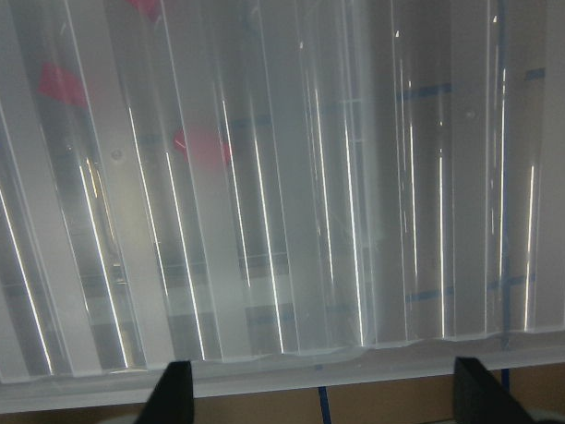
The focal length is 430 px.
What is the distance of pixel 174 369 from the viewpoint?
0.138 meters

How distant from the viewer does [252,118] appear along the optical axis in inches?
11.92

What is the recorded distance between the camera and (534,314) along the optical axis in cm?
33.0

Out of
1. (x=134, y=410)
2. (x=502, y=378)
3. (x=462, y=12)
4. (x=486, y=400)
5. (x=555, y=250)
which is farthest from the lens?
(x=502, y=378)

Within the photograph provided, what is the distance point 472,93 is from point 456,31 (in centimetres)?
4.3

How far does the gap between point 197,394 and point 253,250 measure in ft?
0.415

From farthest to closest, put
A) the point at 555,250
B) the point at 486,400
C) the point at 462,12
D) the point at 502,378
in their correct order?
the point at 502,378 → the point at 555,250 → the point at 462,12 → the point at 486,400

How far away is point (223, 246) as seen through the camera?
32.7 centimetres

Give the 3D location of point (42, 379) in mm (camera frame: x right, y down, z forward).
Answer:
(-201, 141, 362)

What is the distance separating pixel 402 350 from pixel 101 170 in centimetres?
26.9

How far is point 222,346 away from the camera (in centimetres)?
34.7

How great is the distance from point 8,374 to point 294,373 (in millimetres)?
242

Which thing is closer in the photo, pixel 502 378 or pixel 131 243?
pixel 131 243

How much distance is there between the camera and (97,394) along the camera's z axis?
0.349 m

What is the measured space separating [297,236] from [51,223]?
0.188 meters

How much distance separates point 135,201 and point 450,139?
234 millimetres

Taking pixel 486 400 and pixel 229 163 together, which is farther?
pixel 229 163

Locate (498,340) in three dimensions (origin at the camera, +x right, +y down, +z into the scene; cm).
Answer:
(17.0, 10.1, 33.2)

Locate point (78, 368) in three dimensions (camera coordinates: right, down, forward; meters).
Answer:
(-0.170, 0.130, 0.358)

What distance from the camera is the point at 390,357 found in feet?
1.106

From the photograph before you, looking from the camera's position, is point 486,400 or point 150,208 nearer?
point 486,400

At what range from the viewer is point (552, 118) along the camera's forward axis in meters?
0.294

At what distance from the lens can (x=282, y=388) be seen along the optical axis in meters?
0.335
